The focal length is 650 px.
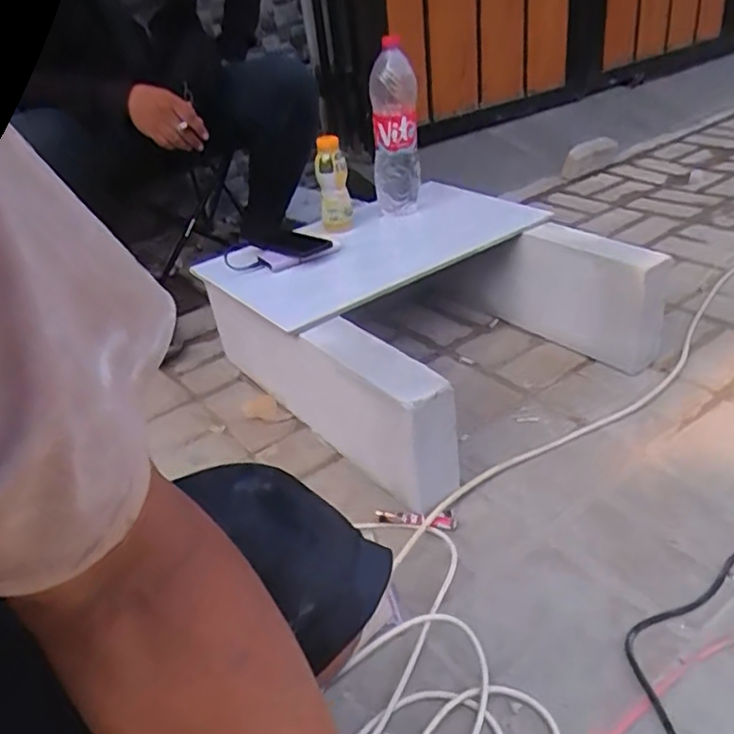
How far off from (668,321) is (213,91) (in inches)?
38.98

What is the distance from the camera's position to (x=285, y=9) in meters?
1.739

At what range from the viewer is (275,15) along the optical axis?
1751 millimetres

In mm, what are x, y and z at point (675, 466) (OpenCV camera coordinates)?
(438, 141, 919)

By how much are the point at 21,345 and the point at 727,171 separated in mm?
2104

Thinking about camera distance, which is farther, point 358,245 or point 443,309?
point 443,309

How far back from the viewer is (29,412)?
0.645ft

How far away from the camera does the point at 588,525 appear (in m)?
0.854

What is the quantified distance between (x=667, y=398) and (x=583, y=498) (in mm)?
295

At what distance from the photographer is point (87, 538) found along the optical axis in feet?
0.777

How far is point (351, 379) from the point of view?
0.867 metres

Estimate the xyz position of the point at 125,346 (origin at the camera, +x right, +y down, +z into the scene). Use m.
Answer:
(-0.101, -0.009, 0.273)

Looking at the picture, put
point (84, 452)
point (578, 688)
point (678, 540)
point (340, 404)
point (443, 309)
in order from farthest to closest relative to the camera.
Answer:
point (443, 309)
point (340, 404)
point (678, 540)
point (578, 688)
point (84, 452)

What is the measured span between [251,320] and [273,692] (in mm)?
861

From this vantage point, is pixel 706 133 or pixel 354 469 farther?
pixel 706 133

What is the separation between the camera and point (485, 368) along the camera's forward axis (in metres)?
1.198

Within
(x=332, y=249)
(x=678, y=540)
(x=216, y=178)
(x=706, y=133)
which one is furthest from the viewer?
(x=706, y=133)

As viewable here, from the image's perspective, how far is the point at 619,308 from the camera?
109.6cm

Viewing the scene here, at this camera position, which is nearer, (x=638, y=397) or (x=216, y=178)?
(x=638, y=397)

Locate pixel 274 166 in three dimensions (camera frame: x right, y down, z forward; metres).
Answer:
(-0.210, -0.454, 1.467)

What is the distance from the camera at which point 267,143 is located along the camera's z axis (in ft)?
4.751

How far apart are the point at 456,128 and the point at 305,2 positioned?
1.937 ft

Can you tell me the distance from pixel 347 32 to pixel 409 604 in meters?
1.529
